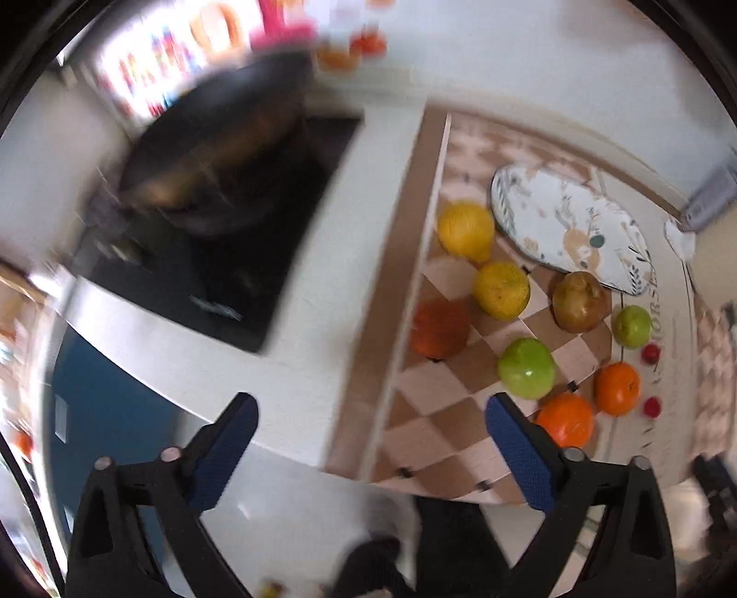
1. Need depth of the plate at pixel [570, 230] from the camera.
31.5 cm from the camera.
2. Need depth of the fruits at pixel [526, 368] from the camera.
23.2 cm from the camera.
3. Need depth of the point at [385, 395] from the camera.
27.6 cm from the camera.
4. Need depth of the dark hob at pixel [216, 276] from the camera.
32.0 cm from the camera.
